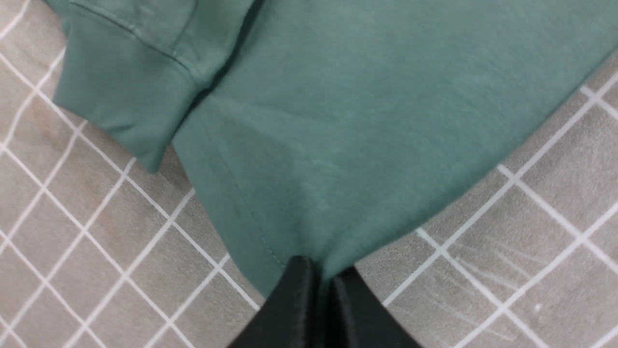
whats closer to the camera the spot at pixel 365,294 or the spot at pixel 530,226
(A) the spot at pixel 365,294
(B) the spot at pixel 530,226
A
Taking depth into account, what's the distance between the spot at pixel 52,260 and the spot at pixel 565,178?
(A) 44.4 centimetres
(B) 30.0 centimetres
B
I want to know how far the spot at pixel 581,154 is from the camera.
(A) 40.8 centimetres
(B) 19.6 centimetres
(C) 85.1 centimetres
B
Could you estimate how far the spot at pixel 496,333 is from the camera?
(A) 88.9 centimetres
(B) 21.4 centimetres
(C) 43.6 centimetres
B
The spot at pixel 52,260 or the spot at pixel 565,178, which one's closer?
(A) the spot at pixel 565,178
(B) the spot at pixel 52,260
A
